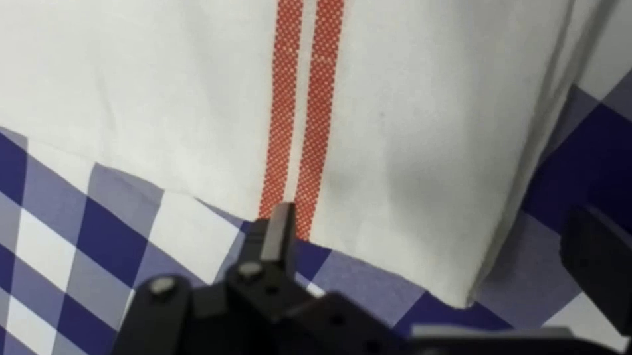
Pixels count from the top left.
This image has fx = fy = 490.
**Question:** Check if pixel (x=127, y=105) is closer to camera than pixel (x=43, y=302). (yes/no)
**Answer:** Yes

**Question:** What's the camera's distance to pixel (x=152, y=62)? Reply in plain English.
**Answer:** Relative to the camera, pixel (x=152, y=62) sits at a depth of 20.2cm.

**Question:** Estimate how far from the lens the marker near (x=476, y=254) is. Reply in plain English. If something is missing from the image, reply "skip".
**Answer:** skip

